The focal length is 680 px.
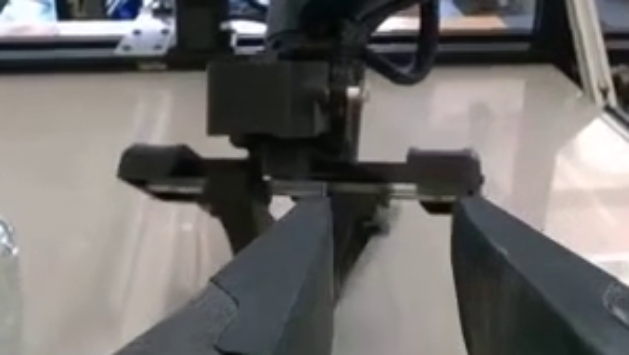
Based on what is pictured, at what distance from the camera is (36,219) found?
446 millimetres

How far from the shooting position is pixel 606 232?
0.436m

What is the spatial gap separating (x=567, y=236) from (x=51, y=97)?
1.485 ft

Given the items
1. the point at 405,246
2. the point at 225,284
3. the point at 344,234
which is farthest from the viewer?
the point at 405,246

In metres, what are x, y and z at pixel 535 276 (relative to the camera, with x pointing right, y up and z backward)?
(0.025, -0.011, -0.077)

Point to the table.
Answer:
[491,148]

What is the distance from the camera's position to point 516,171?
503 mm

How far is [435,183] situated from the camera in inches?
12.31

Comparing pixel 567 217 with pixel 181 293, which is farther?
pixel 567 217

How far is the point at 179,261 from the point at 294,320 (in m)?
0.350

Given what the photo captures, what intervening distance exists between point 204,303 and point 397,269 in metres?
0.339

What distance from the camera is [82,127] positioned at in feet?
1.850

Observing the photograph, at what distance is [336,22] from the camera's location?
0.284 metres

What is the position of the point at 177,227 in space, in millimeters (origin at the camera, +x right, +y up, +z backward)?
(-87, -31, -439)

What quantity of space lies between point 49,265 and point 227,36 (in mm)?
329

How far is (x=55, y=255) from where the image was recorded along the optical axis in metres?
0.412

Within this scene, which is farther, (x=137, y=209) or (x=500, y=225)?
(x=137, y=209)

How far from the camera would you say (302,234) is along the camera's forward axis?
9.1cm
